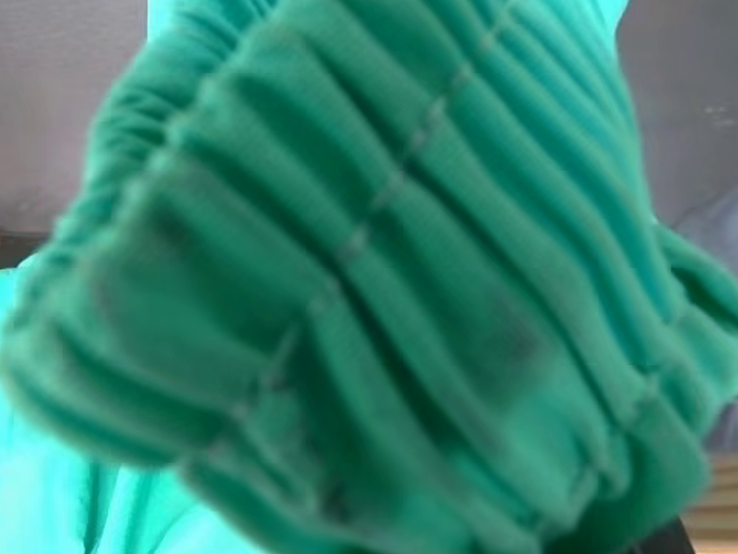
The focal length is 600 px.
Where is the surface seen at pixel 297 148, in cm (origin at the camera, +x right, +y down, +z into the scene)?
(-0.7, -1.3, 6.0)

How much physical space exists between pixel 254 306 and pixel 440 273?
0.019 meters

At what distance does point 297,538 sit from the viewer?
0.062m

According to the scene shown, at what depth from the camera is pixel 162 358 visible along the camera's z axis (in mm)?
58

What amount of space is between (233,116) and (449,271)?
0.087 feet

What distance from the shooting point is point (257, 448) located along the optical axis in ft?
0.197

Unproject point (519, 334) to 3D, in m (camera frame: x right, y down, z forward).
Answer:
(0.015, 0.006, 0.061)

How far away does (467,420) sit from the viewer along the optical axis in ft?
0.197

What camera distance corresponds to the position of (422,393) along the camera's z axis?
6.1 cm

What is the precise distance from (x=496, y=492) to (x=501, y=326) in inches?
0.66

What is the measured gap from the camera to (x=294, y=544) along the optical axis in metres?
0.062

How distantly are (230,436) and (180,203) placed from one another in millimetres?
23

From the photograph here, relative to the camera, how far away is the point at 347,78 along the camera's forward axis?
6.1 centimetres

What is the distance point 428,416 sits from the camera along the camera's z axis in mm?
61

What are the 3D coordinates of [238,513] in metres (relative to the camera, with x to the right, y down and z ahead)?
(-0.013, 0.024, 0.062)

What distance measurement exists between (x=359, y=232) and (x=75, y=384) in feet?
0.099

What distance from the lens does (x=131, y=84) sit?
71mm
